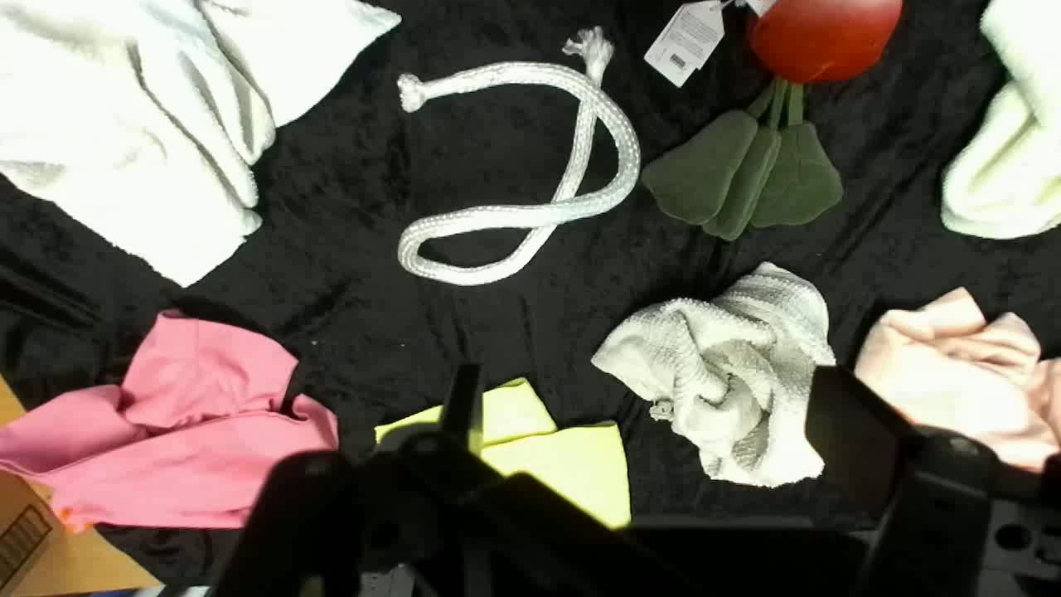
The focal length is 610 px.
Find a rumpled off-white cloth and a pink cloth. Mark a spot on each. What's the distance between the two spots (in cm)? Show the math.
Rumpled off-white cloth: at (730, 373), depth ~ 46.1 cm
Pink cloth: at (198, 448), depth ~ 52.7 cm
Difference in the image plane ~ 44.5 cm
Depth difference = 52.7 - 46.1 = 6.6 cm
Straight-line distance = sqrt(difference in the image plane**2 + depth difference**2) = sqrt(44.5**2 + 6.6**2) = 45.0 cm
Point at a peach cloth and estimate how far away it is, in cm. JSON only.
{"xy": [945, 382], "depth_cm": 47.4}
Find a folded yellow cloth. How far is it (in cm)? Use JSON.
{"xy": [580, 473], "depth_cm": 56.6}
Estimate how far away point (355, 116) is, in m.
0.424
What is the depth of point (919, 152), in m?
0.428
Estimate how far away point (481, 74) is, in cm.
40.7
